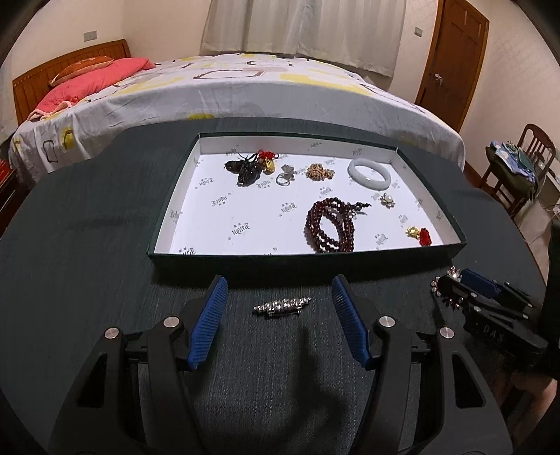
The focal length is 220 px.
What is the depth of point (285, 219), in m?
0.223
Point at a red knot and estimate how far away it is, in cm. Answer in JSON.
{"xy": [426, 237], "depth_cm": 21.7}
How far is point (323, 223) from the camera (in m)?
0.224
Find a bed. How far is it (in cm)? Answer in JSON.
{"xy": [245, 87], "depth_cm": 44.3}
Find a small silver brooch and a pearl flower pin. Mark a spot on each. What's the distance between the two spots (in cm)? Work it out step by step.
Small silver brooch: pixel (282, 306), depth ~ 15.6 cm
Pearl flower pin: pixel (387, 200), depth ~ 25.9 cm
Offset in the image plane ~ 16.9 cm
Depth offset = 25.9 - 15.6 = 10.3 cm
Straight-line distance = sqrt(offset in the image plane**2 + depth offset**2) = sqrt(16.9**2 + 10.3**2) = 19.8 cm
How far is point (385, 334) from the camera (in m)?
0.068
